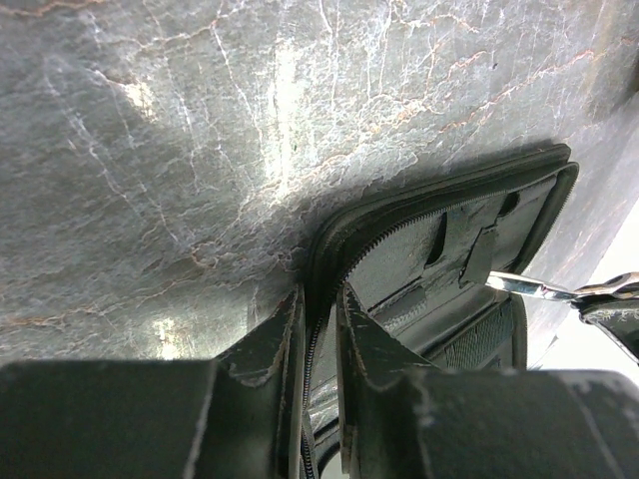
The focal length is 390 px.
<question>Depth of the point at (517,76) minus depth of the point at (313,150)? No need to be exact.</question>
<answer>About 58 millimeters.</answer>
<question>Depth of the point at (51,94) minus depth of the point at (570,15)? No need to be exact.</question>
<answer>About -110 millimeters.</answer>
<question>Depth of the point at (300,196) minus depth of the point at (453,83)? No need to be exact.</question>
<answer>About -23 millimeters.</answer>
